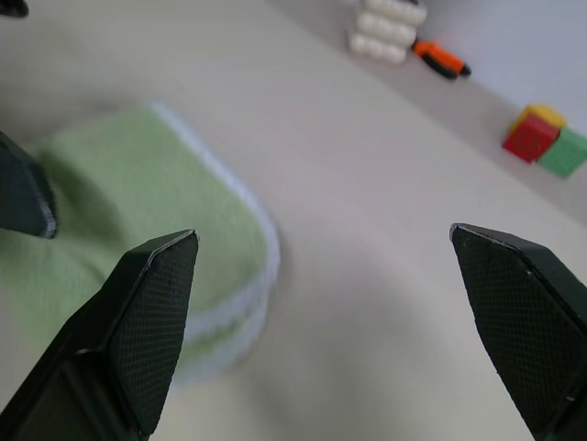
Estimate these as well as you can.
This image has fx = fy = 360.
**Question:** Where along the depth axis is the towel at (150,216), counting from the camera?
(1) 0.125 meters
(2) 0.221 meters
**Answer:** (2) 0.221 meters

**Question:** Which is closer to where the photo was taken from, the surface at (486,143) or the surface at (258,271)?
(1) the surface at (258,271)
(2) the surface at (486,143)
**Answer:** (1) the surface at (258,271)

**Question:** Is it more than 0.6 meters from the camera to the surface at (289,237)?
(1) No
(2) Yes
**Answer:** (1) No

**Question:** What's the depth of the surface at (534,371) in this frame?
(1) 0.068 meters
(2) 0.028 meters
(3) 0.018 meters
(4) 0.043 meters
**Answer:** (1) 0.068 meters

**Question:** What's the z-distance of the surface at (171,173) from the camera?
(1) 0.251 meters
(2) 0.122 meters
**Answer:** (1) 0.251 meters

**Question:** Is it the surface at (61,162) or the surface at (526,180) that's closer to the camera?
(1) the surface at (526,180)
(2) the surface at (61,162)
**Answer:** (2) the surface at (61,162)

